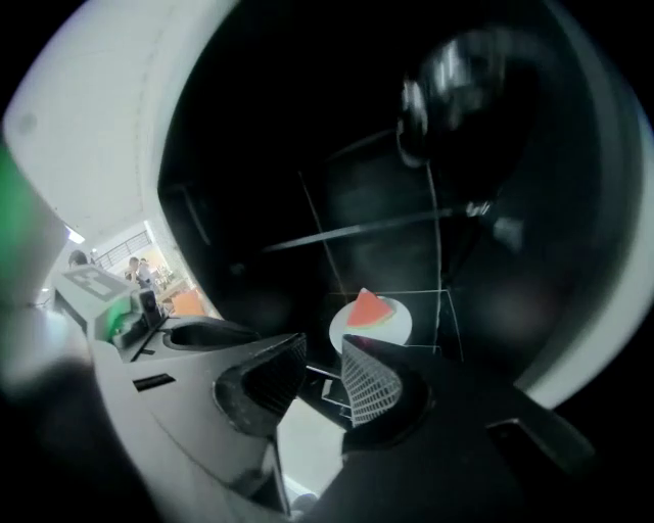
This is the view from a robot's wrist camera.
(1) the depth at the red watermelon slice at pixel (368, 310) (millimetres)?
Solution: 270 mm
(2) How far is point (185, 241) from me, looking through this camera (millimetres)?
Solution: 166 mm
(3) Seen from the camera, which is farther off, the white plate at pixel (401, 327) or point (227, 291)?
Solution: the white plate at pixel (401, 327)
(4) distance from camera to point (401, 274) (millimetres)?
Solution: 341 mm
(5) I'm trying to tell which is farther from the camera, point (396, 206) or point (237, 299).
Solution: point (396, 206)
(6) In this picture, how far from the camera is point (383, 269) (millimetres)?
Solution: 357 mm
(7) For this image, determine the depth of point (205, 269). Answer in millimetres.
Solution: 188 mm
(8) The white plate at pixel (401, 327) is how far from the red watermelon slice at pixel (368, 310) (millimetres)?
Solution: 67 mm
